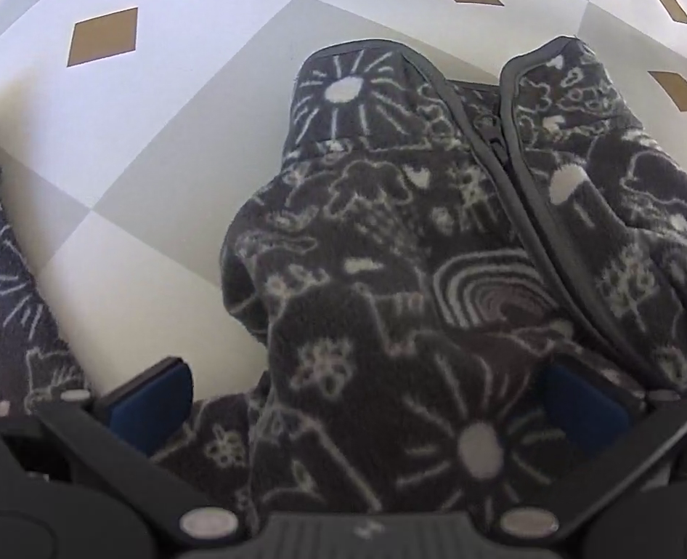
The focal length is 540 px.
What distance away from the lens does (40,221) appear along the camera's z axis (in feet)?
0.754

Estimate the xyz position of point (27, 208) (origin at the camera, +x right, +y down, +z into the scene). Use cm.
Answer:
(-15.5, -3.1, 23.1)

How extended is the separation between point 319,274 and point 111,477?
0.302 feet

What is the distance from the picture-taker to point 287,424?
129 millimetres

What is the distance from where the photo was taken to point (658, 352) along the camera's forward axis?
0.144 metres

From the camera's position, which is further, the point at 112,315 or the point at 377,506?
the point at 112,315

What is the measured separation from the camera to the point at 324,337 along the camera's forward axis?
0.442 feet

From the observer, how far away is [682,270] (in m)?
0.147

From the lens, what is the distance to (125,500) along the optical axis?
6.8cm

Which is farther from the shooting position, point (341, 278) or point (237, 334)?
point (237, 334)

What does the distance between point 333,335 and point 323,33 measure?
0.227 metres

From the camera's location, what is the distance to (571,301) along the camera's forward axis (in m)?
0.161

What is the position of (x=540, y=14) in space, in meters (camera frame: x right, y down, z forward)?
(0.147, -0.197, 0.352)

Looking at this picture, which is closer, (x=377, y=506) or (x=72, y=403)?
(x=72, y=403)

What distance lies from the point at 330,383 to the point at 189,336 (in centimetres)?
10.5

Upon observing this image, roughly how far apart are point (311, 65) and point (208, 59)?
0.291 ft

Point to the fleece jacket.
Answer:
(472, 259)

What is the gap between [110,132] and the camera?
0.255m
